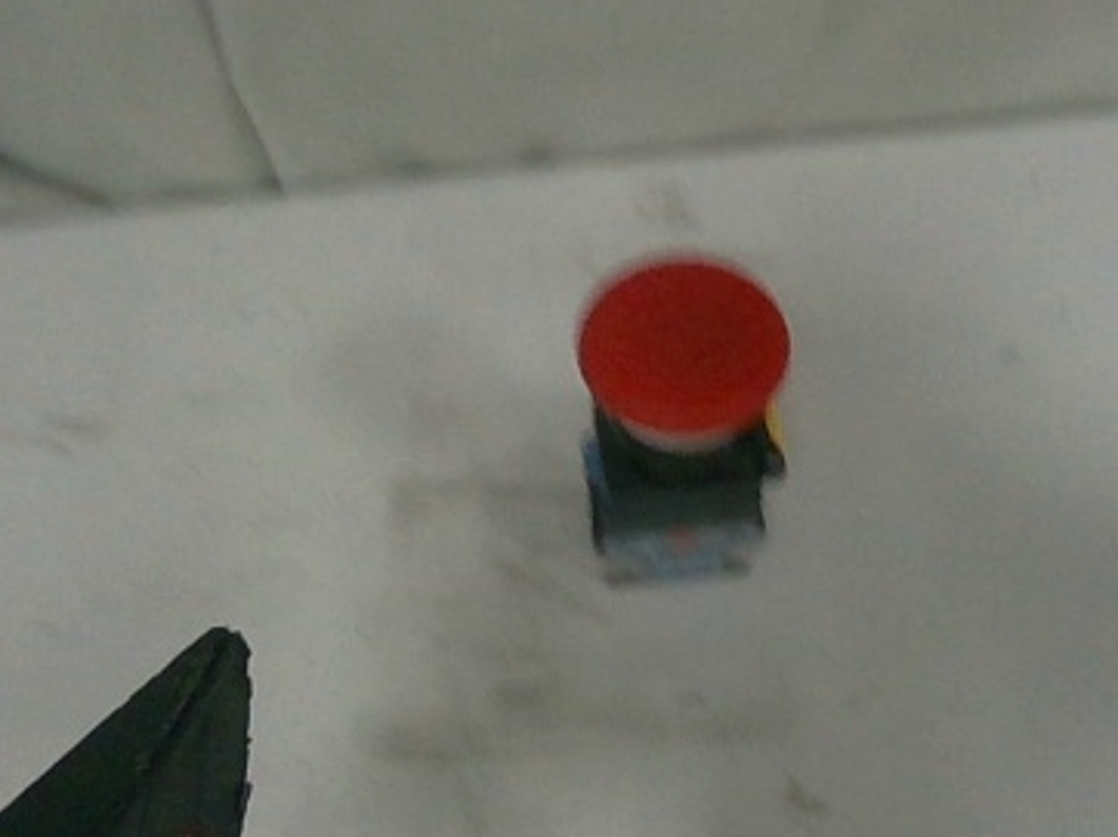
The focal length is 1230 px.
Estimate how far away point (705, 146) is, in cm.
33.6
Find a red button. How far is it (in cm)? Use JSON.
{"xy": [684, 344], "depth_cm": 22.0}
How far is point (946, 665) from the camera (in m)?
0.262
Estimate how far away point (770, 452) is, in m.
0.243
